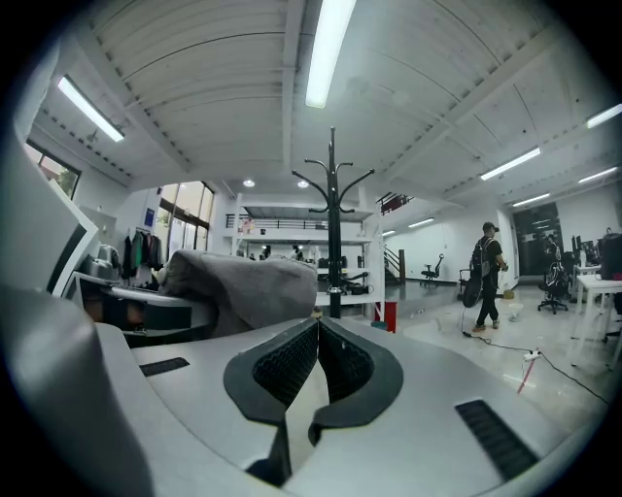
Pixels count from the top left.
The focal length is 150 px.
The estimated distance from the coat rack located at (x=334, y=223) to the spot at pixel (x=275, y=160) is 223 cm.
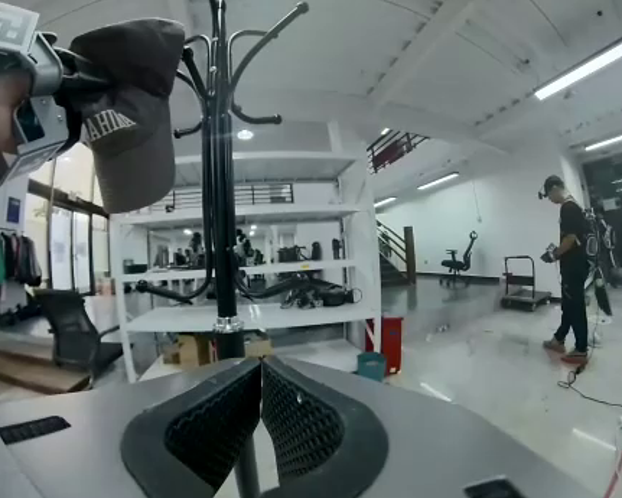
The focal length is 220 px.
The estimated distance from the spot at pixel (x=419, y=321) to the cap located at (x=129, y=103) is 355 cm.
